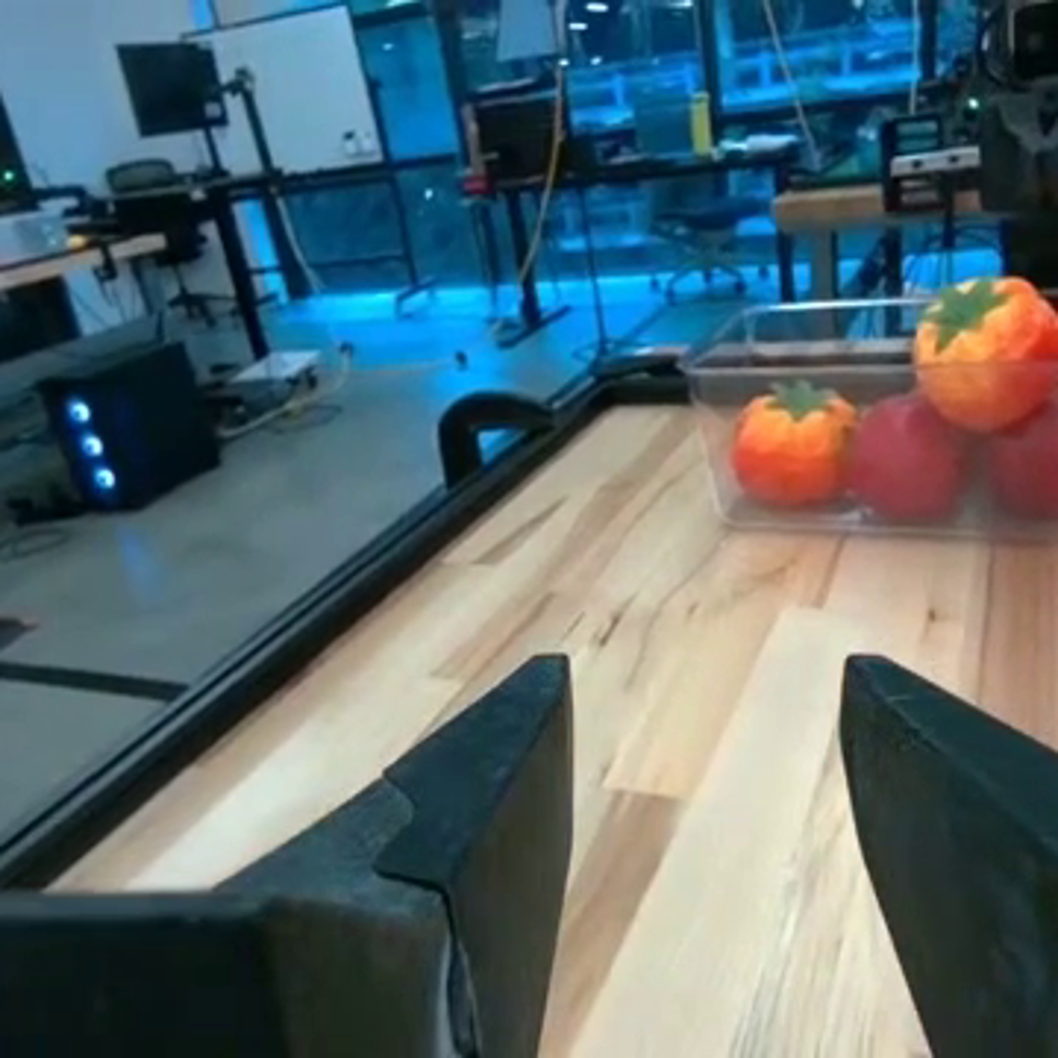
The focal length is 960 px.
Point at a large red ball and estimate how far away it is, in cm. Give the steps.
Position in the image: (909, 445)
Opposite edges: (852, 451), (963, 464)
Span in the image = sqrt((963 - 852)^2 + (464 - 451)^2) = 112 px
Physical span: about 5.7 cm
Distance from the camera = focal length * physical span / span in the image = 960 * 5.7 / 112 = 48.9 cm
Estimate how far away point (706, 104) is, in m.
4.031
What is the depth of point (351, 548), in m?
2.795
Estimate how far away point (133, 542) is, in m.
3.073
